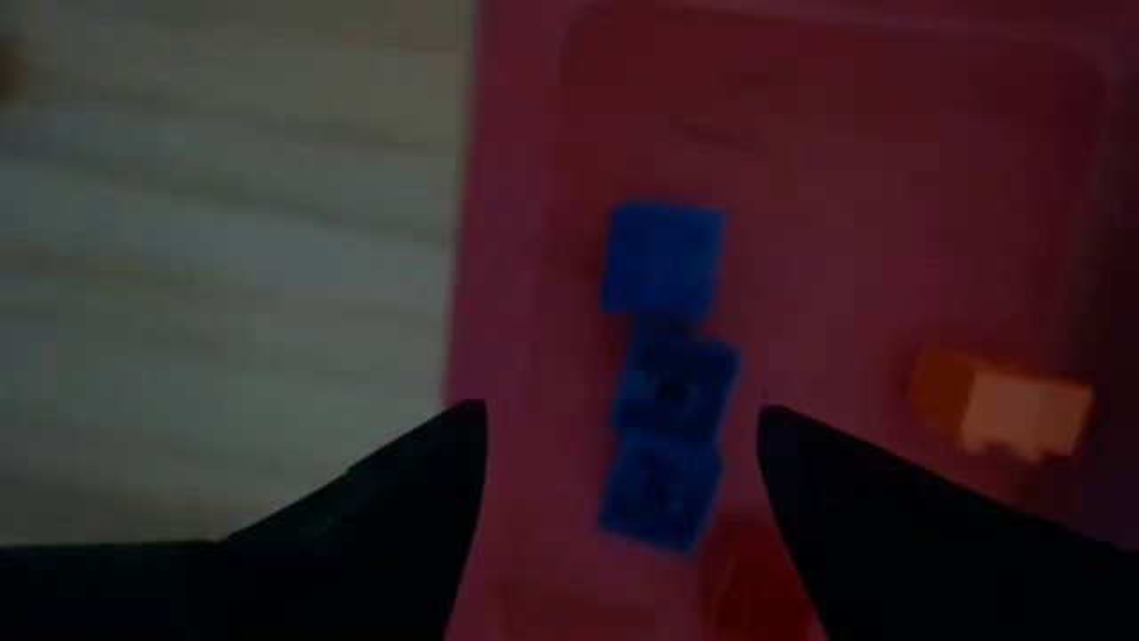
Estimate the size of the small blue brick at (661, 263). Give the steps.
Physical size: about 3.2 cm
Edge pixels: (655, 314), (669, 205)
Size in the image = sqrt((669 - 655)^2 + (314 - 205)^2) = 110 px
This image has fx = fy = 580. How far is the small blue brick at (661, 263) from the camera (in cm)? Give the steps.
Distance from the camera = focal length * physical size / size in the image = 580 * 3.2 / 110 = 16.9 cm
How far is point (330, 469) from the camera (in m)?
0.211
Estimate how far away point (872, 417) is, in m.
0.193
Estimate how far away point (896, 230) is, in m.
0.182
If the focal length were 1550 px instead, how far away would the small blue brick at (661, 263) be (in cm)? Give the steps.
Distance from the camera = focal length * physical size / size in the image = 1550 * 3.2 / 110 = 45.1 cm
